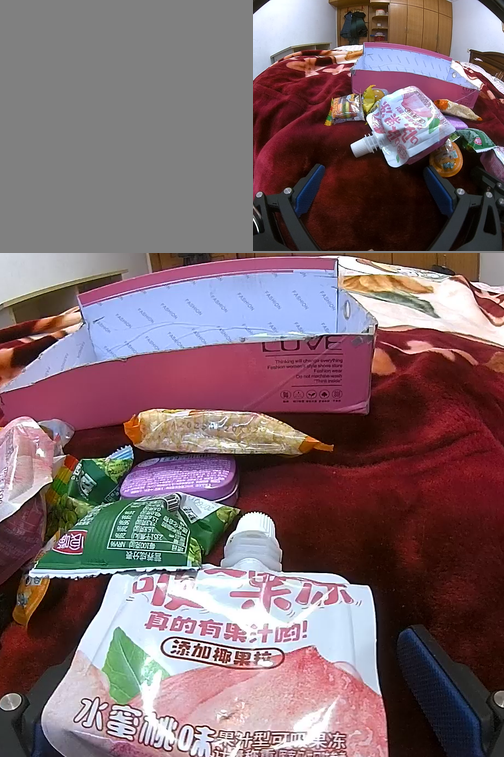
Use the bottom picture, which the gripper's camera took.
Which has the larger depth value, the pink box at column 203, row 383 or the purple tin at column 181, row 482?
The more distant is the pink box.
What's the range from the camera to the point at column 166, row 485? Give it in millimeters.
157 mm or so.
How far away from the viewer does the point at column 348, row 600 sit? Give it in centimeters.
About 8.0 cm from the camera.
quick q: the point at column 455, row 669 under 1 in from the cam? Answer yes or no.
No
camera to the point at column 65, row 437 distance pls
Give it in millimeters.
Depth: 214 mm.
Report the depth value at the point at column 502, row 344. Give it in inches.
13.5 in, roughly.
